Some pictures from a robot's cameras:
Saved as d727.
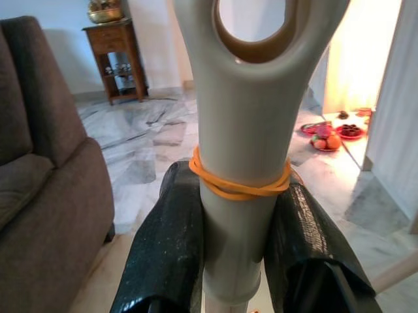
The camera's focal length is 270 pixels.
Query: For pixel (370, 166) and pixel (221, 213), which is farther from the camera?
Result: Pixel (370, 166).
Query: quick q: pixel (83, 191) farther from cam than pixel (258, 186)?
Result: Yes.
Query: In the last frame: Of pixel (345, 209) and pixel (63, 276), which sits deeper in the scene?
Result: Pixel (345, 209).
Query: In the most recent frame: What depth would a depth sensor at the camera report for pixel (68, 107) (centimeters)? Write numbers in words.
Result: Eighty-six centimetres.
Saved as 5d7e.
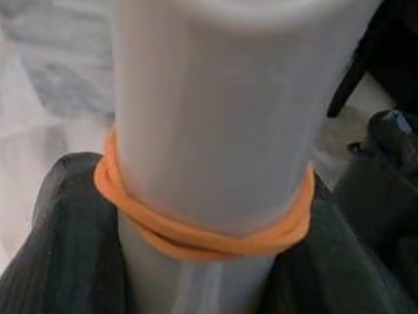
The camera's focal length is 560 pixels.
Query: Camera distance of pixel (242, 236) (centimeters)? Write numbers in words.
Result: Six centimetres.
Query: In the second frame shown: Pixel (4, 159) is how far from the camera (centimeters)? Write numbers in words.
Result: One hundred fourteen centimetres.
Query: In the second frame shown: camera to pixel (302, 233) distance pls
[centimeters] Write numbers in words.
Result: Seven centimetres.
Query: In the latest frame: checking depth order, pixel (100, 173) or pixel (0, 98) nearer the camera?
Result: Pixel (100, 173).
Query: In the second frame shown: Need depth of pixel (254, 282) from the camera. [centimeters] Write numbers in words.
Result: Seven centimetres.
